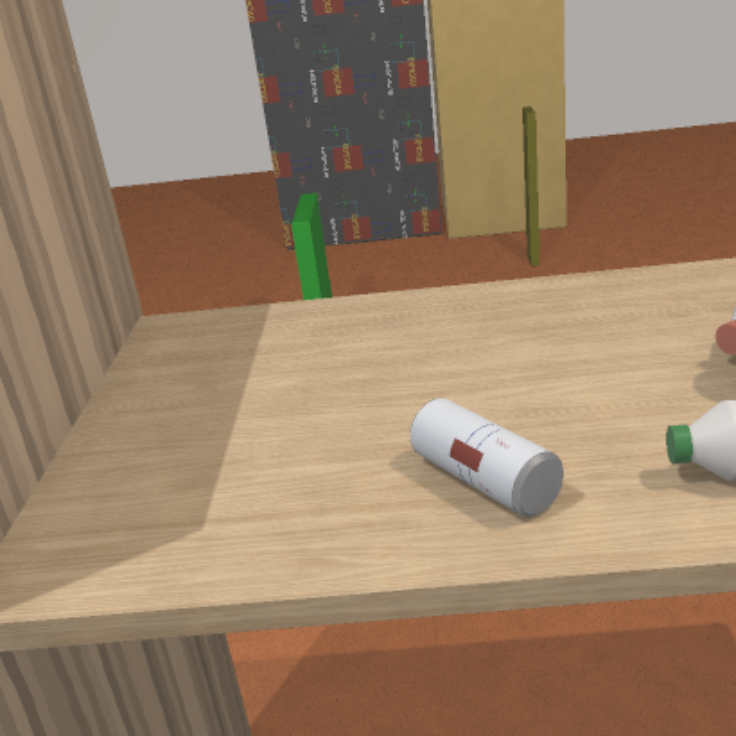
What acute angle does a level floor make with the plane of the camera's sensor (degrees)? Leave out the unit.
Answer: 65
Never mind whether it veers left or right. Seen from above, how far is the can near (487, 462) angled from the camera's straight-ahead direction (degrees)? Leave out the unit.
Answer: 32
